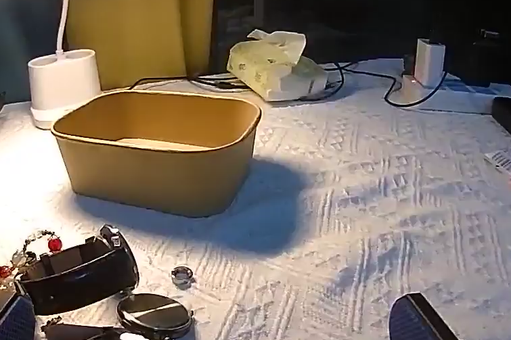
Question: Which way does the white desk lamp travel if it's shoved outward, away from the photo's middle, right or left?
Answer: left

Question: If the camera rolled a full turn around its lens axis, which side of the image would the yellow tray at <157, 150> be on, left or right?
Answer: left

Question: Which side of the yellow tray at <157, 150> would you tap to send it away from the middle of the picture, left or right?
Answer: right

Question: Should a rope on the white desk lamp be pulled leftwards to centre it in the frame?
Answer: no

